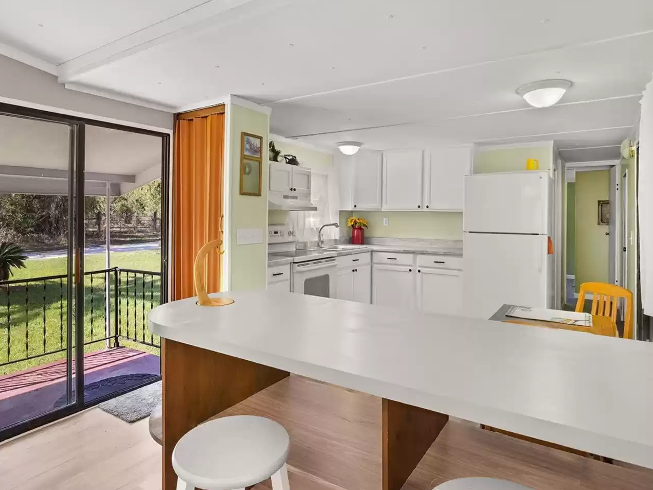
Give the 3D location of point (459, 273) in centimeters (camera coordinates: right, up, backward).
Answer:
(157, -34, -506)

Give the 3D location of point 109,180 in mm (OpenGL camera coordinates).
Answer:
(-1729, 511, -3381)

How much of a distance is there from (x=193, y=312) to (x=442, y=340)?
89 cm

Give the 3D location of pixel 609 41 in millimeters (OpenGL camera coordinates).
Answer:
(1407, 1011, -2105)

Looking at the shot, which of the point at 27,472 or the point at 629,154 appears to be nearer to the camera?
the point at 27,472

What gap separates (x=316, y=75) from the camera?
2655mm

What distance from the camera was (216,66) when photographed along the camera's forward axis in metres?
2.50

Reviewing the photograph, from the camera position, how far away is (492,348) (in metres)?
1.15

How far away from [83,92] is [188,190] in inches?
38.9

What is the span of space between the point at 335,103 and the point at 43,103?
6.50 feet

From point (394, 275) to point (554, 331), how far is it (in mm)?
4204

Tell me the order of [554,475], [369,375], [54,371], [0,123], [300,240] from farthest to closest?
[300,240] → [54,371] → [0,123] → [554,475] → [369,375]

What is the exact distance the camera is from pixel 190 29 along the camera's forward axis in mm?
2023

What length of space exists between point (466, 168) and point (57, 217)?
422 cm

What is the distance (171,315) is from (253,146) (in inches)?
83.3

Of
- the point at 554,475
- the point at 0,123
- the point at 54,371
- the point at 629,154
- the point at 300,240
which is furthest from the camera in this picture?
the point at 300,240

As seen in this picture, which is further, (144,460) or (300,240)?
(300,240)

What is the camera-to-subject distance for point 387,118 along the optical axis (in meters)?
3.79

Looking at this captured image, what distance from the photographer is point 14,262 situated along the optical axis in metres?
2.71

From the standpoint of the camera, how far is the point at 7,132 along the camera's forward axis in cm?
266

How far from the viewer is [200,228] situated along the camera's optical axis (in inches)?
135

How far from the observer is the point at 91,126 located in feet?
10.1

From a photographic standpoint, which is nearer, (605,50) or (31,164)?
(605,50)
